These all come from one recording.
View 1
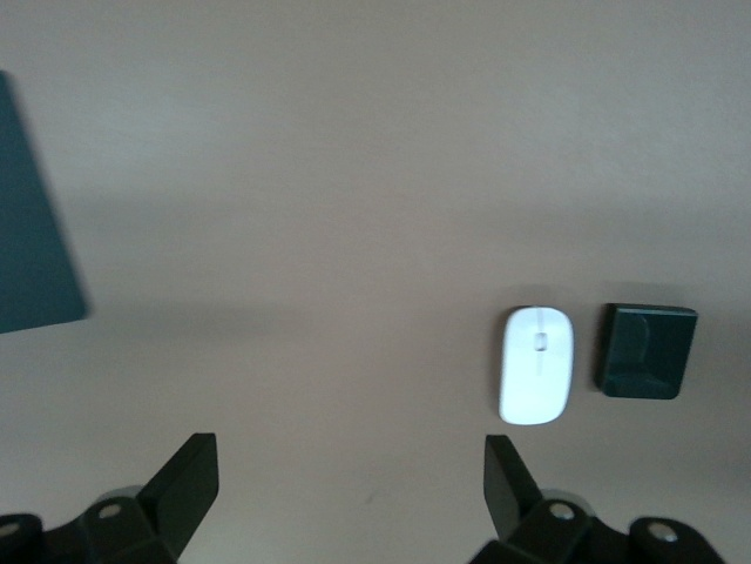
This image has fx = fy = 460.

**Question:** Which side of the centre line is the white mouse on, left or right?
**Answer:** right

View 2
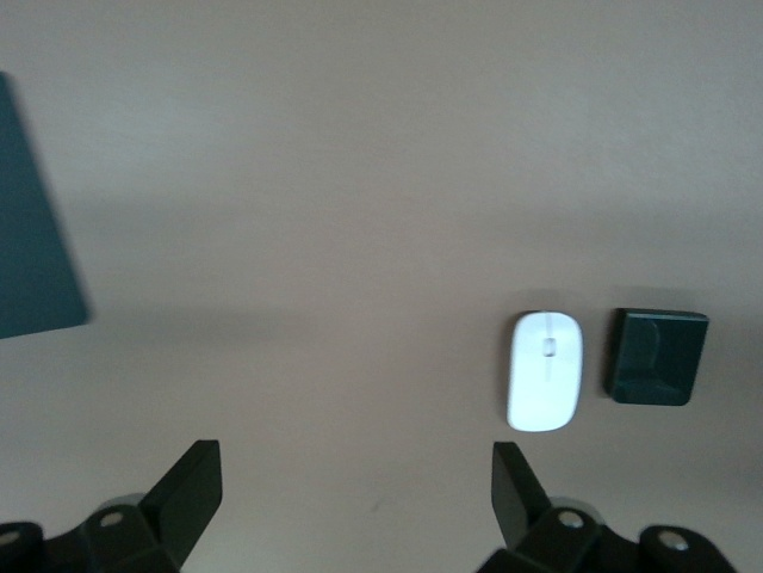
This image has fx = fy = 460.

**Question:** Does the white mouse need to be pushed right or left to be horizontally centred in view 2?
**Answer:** left

